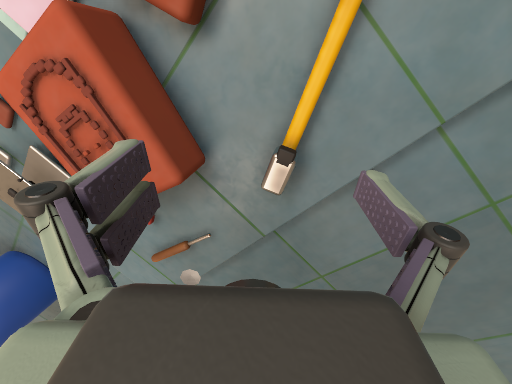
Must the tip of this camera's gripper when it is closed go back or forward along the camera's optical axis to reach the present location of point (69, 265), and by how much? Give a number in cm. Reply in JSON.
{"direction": "back", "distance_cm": 7.9}

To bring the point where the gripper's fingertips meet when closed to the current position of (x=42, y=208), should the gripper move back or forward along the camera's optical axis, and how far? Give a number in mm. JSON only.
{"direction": "back", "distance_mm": 60}

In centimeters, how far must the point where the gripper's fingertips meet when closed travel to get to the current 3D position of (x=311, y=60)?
35.5

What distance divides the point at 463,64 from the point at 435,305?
25.54 inches

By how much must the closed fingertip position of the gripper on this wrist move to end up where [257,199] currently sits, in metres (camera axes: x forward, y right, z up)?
(0.429, 0.004, -0.026)

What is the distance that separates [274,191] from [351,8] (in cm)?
31.6

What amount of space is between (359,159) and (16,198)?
48.4 centimetres

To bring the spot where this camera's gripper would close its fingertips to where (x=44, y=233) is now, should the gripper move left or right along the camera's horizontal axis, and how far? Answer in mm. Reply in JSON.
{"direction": "left", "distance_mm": 63}

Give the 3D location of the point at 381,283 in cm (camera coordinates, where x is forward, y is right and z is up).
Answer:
(66.4, 37.3, -27.2)

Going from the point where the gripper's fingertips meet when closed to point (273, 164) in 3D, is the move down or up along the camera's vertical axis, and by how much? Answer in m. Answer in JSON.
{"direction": "up", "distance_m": 0.046}

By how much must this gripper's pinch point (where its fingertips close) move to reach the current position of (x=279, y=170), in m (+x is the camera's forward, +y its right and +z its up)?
(0.305, 0.046, 0.035)

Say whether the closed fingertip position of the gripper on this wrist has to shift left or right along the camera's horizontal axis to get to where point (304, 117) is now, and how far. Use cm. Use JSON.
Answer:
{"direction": "right", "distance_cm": 9.0}

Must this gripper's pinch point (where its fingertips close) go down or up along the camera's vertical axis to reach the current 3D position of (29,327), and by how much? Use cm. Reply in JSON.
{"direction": "down", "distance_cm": 3.1}

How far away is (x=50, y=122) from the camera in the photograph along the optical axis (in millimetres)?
430

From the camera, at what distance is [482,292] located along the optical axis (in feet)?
1.958

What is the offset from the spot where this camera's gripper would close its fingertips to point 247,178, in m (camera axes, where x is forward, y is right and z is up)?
(0.406, -0.020, 0.025)

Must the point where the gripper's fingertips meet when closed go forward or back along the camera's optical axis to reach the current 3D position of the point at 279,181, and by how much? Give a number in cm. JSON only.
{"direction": "forward", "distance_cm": 31.6}

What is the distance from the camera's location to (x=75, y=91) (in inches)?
15.12

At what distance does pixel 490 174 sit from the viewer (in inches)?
17.97

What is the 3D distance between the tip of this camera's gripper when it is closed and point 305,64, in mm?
354
